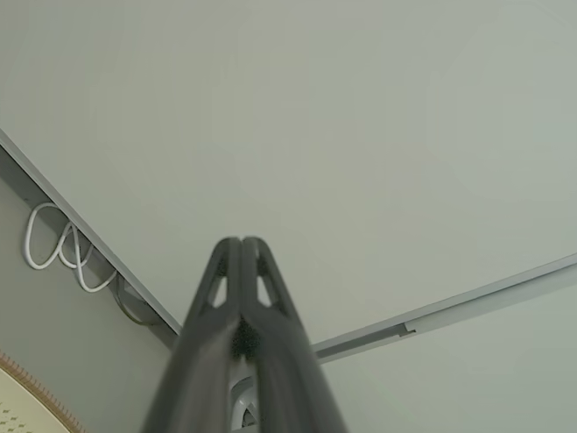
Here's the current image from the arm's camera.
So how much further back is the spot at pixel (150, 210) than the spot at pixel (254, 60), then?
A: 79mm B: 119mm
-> B
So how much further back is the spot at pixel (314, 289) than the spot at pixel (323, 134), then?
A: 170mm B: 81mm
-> A
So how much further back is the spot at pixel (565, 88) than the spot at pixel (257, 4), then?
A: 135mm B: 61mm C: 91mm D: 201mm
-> C
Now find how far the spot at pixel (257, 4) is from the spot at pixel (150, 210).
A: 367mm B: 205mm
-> A
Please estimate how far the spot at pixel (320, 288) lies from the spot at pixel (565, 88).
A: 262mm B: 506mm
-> B
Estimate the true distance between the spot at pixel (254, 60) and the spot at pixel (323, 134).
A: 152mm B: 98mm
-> A
